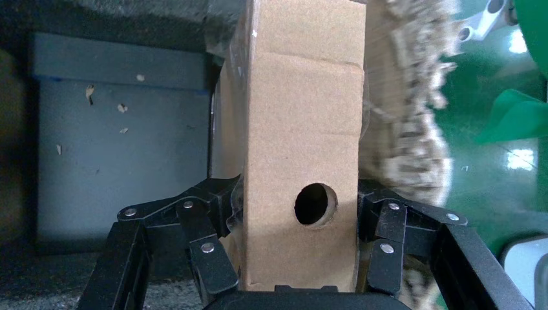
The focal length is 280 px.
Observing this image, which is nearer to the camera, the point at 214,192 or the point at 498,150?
the point at 214,192

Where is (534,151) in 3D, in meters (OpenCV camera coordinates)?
(0.388, -0.010, 0.418)

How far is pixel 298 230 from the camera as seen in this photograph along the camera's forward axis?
11.6 cm

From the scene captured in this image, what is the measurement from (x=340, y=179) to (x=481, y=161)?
14.54 inches

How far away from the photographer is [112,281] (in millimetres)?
75

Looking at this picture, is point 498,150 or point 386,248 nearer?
point 386,248

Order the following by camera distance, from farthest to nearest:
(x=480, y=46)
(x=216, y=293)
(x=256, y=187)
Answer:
(x=480, y=46)
(x=256, y=187)
(x=216, y=293)

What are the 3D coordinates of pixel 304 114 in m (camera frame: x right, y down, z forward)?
(0.011, -0.018, 0.115)

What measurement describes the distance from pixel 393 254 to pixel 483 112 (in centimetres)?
39.4

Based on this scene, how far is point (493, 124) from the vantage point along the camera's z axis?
38.7cm

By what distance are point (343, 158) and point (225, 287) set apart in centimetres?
7.2

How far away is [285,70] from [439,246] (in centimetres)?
9.0

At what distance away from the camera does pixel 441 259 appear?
4.08 inches

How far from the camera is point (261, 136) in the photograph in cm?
11.0

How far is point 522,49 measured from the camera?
0.39 m

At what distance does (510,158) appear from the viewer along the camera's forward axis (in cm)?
40.4

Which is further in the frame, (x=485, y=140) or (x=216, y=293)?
(x=485, y=140)

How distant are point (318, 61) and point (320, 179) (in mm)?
49

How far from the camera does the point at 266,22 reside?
0.11 meters

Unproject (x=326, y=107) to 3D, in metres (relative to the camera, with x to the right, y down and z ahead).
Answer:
(0.021, -0.021, 0.118)

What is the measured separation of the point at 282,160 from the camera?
0.11 metres

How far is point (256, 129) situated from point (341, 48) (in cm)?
5.1

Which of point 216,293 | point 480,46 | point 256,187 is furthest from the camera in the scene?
point 480,46
